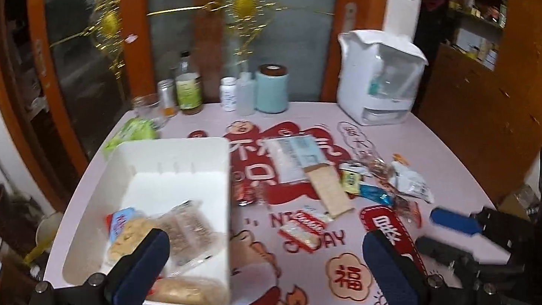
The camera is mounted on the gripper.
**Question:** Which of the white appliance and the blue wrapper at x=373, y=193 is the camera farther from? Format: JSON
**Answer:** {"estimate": "white appliance"}

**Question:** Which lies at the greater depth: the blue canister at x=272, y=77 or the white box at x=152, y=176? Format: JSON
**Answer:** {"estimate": "blue canister"}

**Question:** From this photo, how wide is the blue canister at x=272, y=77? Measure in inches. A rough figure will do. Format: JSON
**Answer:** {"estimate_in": 4}

